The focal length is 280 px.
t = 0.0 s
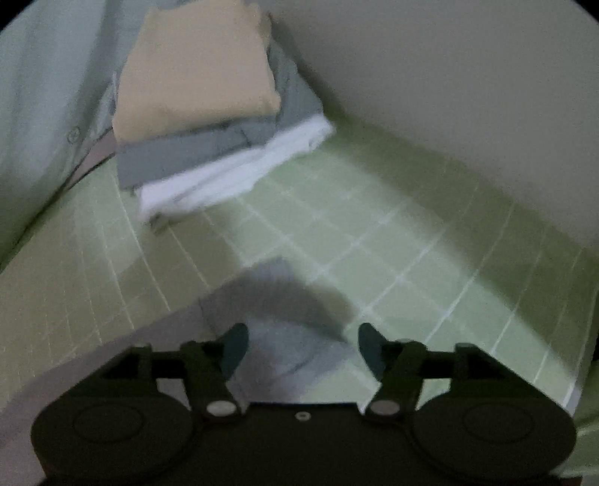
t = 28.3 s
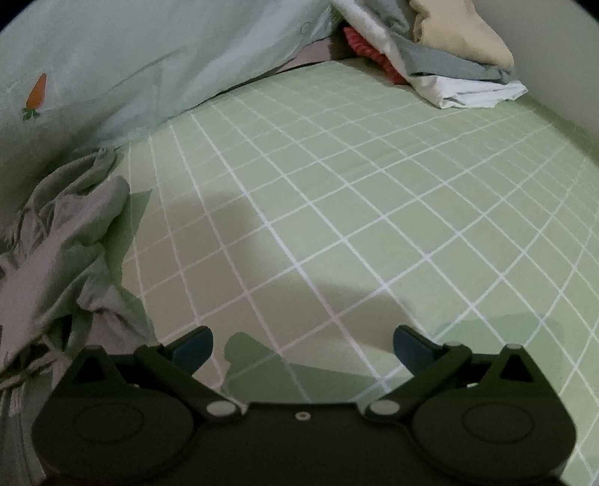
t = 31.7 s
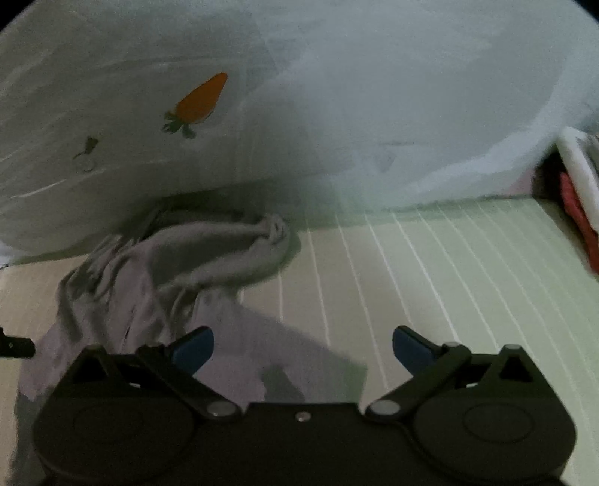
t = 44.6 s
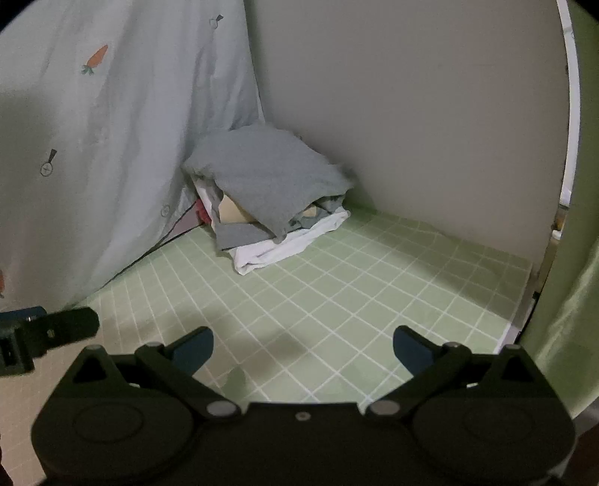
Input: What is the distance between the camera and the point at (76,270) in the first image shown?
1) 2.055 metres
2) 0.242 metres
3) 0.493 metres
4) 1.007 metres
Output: 2) 0.242 metres
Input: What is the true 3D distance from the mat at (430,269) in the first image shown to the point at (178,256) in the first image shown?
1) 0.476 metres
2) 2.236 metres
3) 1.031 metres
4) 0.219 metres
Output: 4) 0.219 metres
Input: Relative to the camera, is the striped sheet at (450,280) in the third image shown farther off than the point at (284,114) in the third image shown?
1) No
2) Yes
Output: 2) Yes
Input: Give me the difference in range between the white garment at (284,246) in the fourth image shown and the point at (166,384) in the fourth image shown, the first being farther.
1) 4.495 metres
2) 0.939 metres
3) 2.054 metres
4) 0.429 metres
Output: 4) 0.429 metres
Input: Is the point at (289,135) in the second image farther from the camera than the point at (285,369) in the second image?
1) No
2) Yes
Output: 2) Yes
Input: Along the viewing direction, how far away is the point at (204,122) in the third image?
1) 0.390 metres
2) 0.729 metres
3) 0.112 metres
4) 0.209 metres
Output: 4) 0.209 metres
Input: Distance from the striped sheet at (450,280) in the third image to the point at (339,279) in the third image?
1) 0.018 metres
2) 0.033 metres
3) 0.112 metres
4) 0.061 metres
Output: 3) 0.112 metres
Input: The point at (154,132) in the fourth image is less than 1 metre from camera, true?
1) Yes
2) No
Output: 1) Yes
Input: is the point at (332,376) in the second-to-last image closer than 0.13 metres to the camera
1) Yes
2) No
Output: 2) No
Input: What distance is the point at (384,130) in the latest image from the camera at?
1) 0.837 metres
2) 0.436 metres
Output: 2) 0.436 metres
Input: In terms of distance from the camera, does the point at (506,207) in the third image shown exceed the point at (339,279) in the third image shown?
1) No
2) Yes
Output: 2) Yes
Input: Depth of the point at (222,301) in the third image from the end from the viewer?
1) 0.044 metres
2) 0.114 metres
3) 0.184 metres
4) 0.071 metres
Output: 3) 0.184 metres
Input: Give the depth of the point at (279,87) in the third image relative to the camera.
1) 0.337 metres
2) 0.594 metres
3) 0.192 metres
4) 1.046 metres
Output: 3) 0.192 metres
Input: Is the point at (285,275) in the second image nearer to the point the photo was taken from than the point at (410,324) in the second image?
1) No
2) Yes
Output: 1) No
